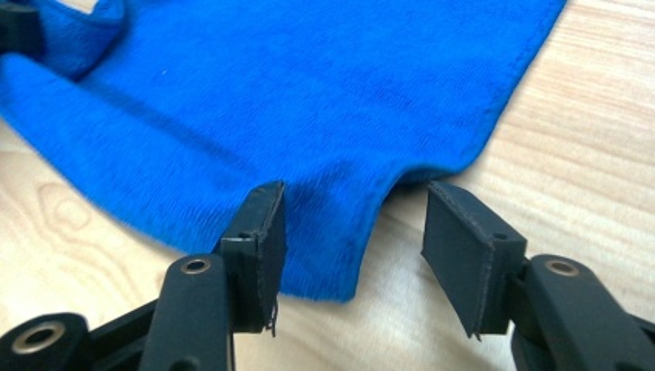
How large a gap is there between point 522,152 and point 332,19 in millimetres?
124

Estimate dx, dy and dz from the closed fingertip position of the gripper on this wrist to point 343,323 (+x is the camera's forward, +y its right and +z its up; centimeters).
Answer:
(0.2, -0.3, -4.1)

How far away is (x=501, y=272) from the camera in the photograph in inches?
2.70

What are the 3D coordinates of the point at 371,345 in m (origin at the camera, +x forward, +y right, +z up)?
(0.109, 0.015, -0.052)

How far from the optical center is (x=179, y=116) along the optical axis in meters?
0.17

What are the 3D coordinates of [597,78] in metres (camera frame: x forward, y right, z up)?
(0.140, 0.114, 0.045)

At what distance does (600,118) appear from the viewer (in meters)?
0.13

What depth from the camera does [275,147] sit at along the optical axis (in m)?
0.15

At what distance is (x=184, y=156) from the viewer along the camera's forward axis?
5.71 inches

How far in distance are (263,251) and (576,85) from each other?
0.15m

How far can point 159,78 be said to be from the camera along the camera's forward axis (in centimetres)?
19.5

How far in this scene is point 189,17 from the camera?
21.9 centimetres

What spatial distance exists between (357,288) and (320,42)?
132 millimetres

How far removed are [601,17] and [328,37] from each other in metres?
0.13

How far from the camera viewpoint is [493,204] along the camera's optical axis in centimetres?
12.3

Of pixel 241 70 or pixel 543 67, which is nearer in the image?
pixel 543 67

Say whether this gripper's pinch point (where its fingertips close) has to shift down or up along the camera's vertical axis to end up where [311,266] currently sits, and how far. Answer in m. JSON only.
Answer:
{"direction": "down", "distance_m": 0.018}

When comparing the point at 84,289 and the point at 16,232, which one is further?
the point at 16,232

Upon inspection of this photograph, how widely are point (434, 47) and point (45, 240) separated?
0.21m

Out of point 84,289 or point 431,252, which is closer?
point 431,252

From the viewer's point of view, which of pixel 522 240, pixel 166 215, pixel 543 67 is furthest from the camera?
pixel 543 67

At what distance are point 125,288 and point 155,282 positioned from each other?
1.3 cm

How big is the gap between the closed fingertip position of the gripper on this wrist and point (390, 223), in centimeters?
2.3

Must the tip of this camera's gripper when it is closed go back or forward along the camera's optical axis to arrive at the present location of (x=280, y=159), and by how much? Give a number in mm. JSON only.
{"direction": "forward", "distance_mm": 29}

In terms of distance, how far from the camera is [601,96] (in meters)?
0.14

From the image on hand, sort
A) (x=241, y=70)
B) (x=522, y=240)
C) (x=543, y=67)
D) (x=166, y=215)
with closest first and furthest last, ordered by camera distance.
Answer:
1. (x=522, y=240)
2. (x=166, y=215)
3. (x=543, y=67)
4. (x=241, y=70)

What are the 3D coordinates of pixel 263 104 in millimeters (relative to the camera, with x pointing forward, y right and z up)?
(168, -32, 40)
